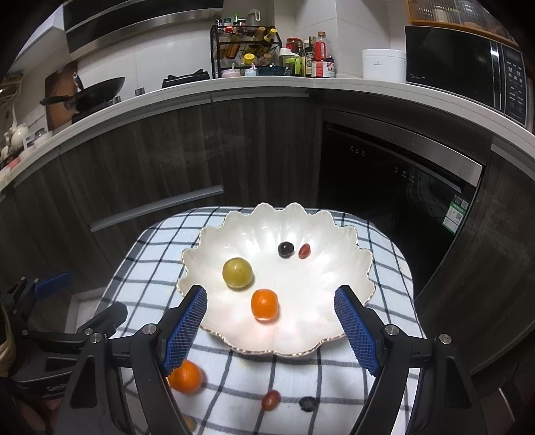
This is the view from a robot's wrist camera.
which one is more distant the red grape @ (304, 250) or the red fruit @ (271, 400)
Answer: red grape
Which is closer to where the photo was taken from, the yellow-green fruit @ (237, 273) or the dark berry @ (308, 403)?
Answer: dark berry
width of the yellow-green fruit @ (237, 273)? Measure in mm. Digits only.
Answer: 47
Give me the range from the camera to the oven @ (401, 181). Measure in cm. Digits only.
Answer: 46.2
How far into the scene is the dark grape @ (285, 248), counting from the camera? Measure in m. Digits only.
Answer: 0.365
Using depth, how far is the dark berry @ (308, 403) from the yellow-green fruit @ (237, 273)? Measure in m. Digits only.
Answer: 0.210
